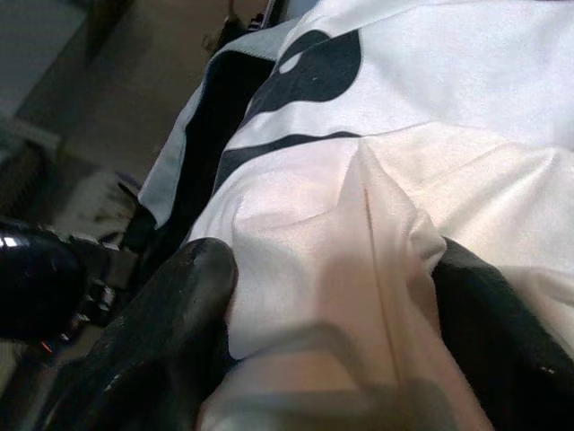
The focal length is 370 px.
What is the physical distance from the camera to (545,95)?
121 millimetres

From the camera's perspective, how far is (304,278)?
7.3cm

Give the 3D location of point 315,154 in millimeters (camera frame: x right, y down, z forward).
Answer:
(8, -19, 113)

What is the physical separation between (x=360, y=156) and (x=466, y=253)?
40mm

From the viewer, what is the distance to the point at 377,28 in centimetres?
13.6

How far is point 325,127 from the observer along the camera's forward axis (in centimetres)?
12.3

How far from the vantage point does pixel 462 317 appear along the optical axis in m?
0.071

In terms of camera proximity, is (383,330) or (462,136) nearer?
(383,330)

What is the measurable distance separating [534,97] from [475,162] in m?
0.038

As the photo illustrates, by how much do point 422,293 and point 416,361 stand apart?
0.017m

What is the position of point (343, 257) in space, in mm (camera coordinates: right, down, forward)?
(11, 9, 77)

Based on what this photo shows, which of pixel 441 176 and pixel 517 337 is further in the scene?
pixel 441 176

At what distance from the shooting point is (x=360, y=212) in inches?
3.40

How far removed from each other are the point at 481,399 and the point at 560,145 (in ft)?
0.293

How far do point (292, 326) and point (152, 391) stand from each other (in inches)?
1.04

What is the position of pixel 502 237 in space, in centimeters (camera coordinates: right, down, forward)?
(5.7, 0.6, 9.8)

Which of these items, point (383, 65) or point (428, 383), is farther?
point (383, 65)

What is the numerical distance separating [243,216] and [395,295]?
0.043 metres

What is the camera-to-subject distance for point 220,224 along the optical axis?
0.103 m

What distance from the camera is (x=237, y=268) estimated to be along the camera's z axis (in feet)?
0.280

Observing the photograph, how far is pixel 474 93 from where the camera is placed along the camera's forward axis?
12.2cm
